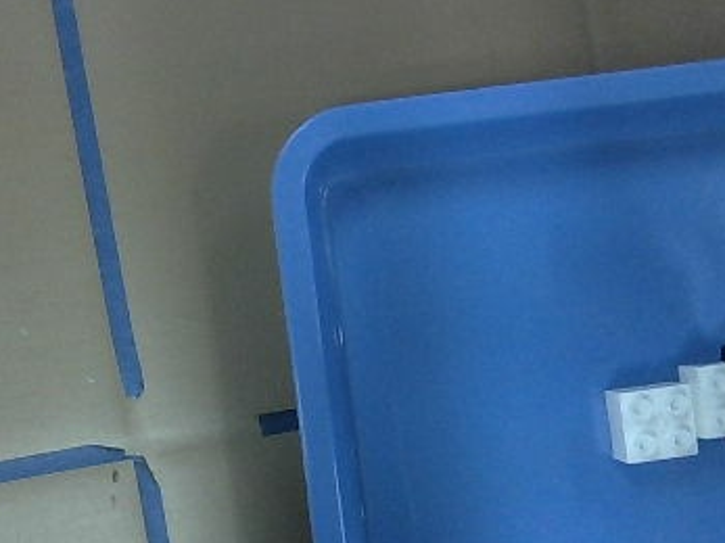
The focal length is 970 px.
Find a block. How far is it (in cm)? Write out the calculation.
Pixel: (652, 427)
Opposite edges: (611, 428), (692, 418)
Size in the image = sqrt((692 - 611)**2 + (428 - 418)**2) = 82 px
Real size ~ 3.5 cm
Distance = focal length * real size / size in the image = 970 * 3.5 / 82 = 41.4 cm
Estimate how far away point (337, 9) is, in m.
0.45
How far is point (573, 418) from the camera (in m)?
0.45
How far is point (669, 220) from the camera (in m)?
0.45
